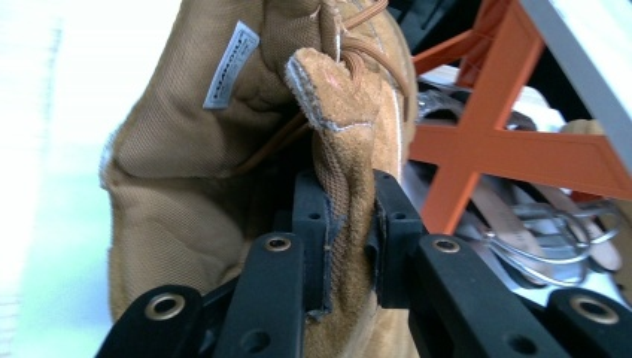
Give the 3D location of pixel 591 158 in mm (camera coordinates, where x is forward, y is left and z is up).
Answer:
(173, -149, 11)

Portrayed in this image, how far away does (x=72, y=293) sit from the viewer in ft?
0.569

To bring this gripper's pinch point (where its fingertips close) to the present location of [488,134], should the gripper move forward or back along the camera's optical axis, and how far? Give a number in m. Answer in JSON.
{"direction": "forward", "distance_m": 0.110}

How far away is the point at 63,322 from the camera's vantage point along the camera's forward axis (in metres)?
0.167

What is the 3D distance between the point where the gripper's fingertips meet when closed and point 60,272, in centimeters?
16.7

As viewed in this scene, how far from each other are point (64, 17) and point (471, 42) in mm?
393

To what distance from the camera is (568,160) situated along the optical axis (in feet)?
0.598

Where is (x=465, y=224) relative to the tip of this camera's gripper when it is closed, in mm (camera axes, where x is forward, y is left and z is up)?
(150, -113, -29)

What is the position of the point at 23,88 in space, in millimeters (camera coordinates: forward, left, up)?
(219, 200, 62)

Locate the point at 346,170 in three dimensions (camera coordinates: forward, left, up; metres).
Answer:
(0.087, -0.008, 0.002)

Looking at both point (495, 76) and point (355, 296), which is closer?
point (355, 296)

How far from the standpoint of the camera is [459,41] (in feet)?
1.187

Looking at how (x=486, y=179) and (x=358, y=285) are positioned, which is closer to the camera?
(x=358, y=285)

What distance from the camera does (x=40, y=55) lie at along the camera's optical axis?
0.233 metres

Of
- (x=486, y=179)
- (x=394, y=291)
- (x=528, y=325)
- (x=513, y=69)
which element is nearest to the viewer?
(x=528, y=325)

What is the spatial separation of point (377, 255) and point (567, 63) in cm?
18.3

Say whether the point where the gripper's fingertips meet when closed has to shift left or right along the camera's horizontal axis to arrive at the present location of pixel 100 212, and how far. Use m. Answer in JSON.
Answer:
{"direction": "left", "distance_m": 0.141}

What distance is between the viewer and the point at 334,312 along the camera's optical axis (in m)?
0.083

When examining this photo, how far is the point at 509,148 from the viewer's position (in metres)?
0.211

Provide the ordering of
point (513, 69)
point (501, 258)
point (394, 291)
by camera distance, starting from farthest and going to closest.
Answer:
point (501, 258) → point (513, 69) → point (394, 291)

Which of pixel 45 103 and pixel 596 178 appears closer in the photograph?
pixel 596 178

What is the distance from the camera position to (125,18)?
0.873ft

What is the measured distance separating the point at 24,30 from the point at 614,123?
0.382m

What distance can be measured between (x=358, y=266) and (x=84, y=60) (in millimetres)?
261

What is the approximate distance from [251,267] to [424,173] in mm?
287

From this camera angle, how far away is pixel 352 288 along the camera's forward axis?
0.271 feet

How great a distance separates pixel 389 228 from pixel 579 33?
189 millimetres
